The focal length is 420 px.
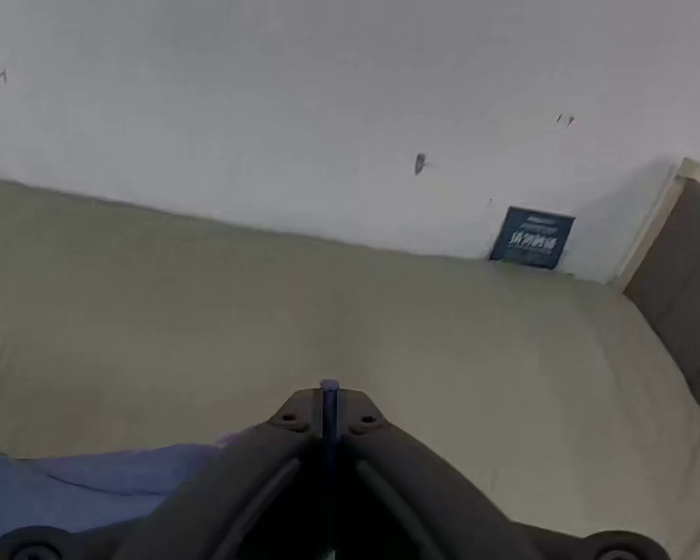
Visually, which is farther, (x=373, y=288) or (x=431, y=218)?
(x=431, y=218)

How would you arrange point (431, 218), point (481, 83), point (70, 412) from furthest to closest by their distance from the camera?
point (431, 218) > point (481, 83) > point (70, 412)

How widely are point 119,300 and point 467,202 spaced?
693 millimetres

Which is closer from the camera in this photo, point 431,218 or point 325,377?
point 325,377

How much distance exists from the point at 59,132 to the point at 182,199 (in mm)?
339

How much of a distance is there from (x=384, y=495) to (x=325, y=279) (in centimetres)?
70.3

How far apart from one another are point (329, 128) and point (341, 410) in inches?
28.02

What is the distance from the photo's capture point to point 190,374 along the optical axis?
0.563 meters

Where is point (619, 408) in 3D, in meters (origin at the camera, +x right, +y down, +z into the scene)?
(0.454, 0.236, 0.604)

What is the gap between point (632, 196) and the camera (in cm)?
80.8

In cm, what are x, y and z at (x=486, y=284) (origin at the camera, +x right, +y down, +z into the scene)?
(28.2, 1.4, 84.0)

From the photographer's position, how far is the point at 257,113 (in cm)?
72.3

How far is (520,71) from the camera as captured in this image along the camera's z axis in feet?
2.131

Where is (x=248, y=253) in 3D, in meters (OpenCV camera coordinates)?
(-0.197, -0.048, 0.791)

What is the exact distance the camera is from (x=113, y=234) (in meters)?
0.754

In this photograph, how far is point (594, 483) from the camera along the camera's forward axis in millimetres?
504

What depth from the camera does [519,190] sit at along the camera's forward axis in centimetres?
81.6

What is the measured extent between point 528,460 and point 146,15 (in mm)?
966

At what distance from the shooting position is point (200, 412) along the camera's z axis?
1.717 ft

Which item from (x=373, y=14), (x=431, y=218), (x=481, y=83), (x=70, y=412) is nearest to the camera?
(x=70, y=412)

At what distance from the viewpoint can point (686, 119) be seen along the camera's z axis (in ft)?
2.206

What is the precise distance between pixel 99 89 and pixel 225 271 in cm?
46.3

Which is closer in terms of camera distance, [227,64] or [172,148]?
[227,64]
